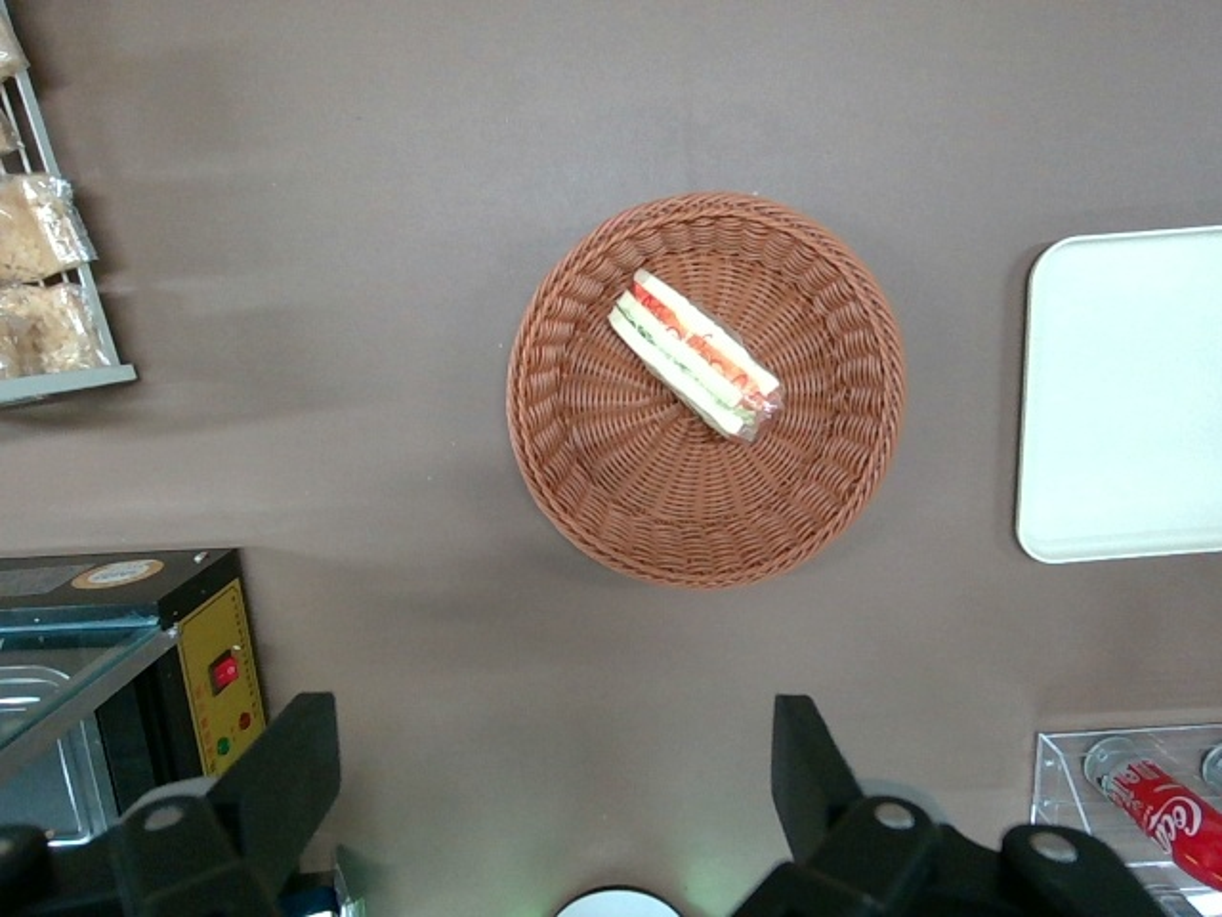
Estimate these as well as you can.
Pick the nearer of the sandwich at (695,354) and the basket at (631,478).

The sandwich

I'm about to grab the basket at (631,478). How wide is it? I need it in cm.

Approximately 29.4 centimetres

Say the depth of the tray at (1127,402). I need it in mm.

Approximately 599 millimetres

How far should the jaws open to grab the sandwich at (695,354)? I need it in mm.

Approximately 52 millimetres

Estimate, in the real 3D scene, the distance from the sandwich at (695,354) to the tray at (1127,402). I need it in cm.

Approximately 37.8 centimetres

